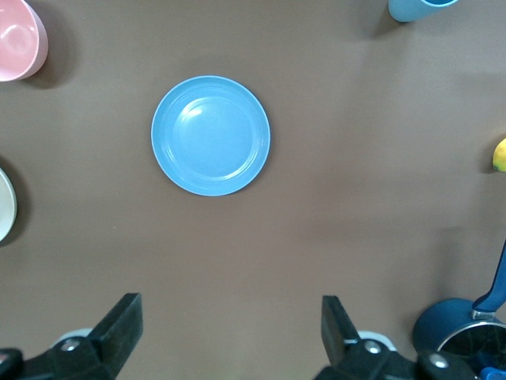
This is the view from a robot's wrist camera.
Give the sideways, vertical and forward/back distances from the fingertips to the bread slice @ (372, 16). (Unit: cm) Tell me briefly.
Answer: I don't see a bread slice.
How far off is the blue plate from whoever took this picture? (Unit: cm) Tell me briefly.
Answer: That's 52.4 centimeters.
